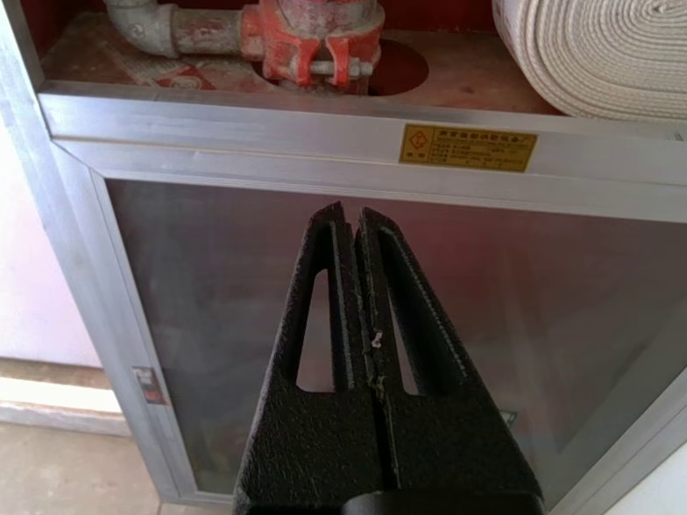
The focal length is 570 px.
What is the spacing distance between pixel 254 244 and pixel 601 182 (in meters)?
0.277

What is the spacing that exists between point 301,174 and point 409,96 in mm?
101

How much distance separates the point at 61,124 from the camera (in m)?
0.416

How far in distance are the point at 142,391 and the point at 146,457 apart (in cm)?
21.1

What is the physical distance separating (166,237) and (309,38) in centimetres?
21.3

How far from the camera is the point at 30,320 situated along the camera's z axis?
3.246ft

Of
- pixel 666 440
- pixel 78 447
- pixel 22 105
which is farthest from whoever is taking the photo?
pixel 78 447

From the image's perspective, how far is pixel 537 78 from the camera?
403 mm

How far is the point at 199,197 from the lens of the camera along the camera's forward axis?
0.462 metres

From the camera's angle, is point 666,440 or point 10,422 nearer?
point 666,440

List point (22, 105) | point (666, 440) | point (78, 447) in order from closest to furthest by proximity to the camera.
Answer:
point (22, 105) < point (666, 440) < point (78, 447)

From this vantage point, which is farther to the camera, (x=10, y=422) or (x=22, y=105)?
(x=10, y=422)

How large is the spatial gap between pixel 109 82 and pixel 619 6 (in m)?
0.365

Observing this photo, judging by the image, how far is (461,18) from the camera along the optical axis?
1.671ft

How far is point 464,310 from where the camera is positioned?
54.8 centimetres

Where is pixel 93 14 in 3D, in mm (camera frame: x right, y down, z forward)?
(-233, -227, 513)

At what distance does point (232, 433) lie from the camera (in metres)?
0.774

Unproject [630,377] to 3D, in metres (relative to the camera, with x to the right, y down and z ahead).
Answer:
(0.295, 0.123, 0.613)

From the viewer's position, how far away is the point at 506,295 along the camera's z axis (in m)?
0.528

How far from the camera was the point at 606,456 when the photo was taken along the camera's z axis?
0.736m

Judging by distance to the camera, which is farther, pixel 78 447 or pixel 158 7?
pixel 78 447

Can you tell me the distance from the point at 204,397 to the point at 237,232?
301 millimetres

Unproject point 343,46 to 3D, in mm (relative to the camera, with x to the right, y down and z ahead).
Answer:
(1, -150, 406)
